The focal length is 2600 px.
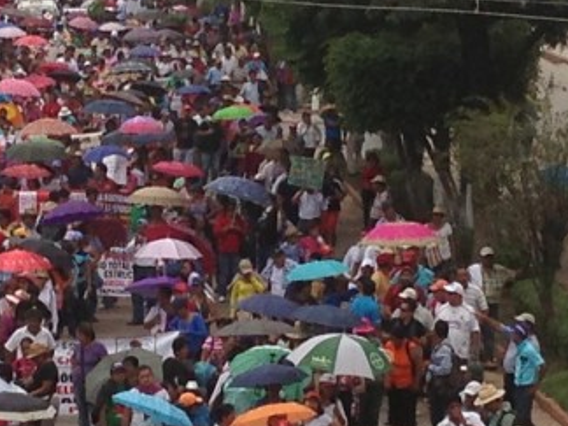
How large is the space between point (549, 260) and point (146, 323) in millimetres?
4784

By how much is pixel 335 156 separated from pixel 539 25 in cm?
581

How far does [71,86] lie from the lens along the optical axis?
50.9m

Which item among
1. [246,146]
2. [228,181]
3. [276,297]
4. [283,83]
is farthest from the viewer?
[283,83]

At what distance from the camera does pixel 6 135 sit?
129 feet

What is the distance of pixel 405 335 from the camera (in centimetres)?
2311

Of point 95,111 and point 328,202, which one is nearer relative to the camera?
point 328,202

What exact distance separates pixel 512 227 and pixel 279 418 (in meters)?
10.3

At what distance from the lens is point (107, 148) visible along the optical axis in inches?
1421

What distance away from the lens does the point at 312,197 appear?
32981 millimetres

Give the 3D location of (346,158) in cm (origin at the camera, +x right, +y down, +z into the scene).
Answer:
(107, -94, 4497)

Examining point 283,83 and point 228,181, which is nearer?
point 228,181

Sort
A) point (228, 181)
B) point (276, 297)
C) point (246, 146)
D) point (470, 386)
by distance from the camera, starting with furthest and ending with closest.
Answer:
point (246, 146), point (228, 181), point (276, 297), point (470, 386)

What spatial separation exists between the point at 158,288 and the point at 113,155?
10452 mm

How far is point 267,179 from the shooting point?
34073mm

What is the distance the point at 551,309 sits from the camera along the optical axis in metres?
28.5

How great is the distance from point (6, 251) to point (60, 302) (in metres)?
0.78

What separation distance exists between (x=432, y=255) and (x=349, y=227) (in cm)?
957

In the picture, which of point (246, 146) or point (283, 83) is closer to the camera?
point (246, 146)

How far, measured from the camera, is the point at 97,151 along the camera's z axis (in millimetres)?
35900

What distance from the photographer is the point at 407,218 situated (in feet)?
119

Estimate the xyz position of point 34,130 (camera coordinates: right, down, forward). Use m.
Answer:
(-3.64, -1.20, 37.93)

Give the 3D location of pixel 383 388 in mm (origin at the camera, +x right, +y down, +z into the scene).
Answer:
(883, 1563, 23207)
